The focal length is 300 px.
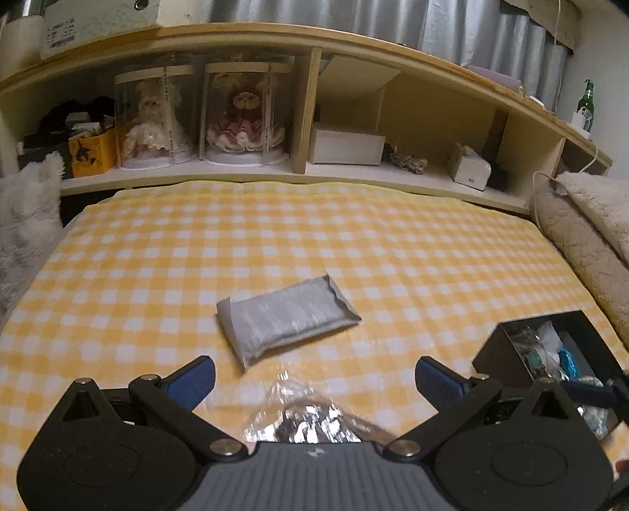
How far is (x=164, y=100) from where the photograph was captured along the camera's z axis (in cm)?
50.3

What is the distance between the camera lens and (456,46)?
0.71 meters

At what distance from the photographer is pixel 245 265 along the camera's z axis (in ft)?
1.21

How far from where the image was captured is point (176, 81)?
0.50m

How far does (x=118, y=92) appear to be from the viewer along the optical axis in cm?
46.9

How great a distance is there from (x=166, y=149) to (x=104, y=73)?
317mm

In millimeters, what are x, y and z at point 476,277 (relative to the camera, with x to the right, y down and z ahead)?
(258, 30, 434)

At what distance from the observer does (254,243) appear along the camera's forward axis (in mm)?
407

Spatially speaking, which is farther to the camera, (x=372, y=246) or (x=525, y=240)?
(x=525, y=240)

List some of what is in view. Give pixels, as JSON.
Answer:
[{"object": "clear cord packet", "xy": [304, 418]}, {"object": "black box", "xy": [520, 349]}]

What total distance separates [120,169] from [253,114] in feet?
1.01

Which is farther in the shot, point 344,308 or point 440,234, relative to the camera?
point 440,234

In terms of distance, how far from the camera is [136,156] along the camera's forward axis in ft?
1.77

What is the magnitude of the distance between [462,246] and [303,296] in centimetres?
33.6

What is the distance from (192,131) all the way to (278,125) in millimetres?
187

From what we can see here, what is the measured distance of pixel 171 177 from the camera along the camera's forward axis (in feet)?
1.71

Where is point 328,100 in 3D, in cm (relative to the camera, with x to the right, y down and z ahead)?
(3.4, -39.1, 69.3)

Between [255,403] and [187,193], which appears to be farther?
[187,193]
